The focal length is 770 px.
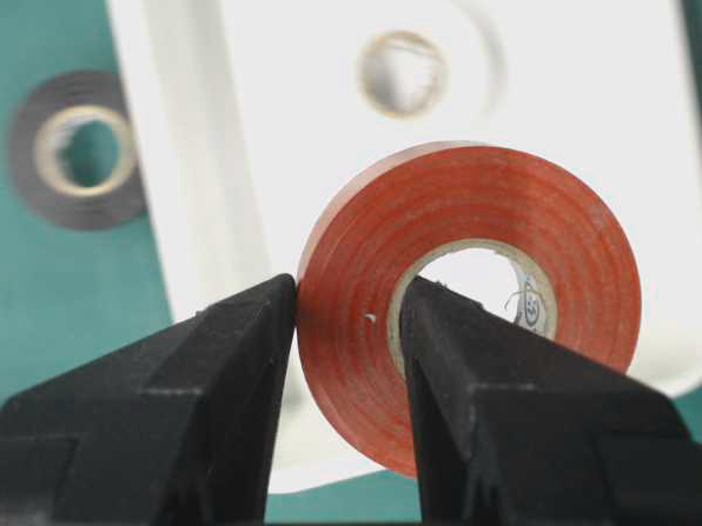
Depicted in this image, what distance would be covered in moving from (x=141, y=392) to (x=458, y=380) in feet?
0.131

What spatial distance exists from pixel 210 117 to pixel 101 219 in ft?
0.206

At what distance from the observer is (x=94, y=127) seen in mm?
330

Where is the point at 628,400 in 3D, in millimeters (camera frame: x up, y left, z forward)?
(-16, -31, 86)

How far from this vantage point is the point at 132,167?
0.316 metres

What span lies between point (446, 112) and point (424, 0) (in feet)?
0.155

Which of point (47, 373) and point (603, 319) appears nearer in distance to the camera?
point (603, 319)

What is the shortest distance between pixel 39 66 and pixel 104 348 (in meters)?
0.124

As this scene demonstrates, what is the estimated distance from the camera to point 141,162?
31.6cm

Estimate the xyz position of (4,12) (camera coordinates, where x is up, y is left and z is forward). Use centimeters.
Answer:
(10.7, 14.7, 32.6)

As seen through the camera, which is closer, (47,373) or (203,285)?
(203,285)

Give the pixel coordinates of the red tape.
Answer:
(475, 291)

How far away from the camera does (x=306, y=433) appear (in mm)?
322

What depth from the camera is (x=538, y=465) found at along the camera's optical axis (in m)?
0.078

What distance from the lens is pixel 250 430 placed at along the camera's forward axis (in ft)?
0.422

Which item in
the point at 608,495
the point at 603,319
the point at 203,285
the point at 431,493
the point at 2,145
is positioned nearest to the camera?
the point at 608,495

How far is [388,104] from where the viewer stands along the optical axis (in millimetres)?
324

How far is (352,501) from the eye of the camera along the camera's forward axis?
0.345 m
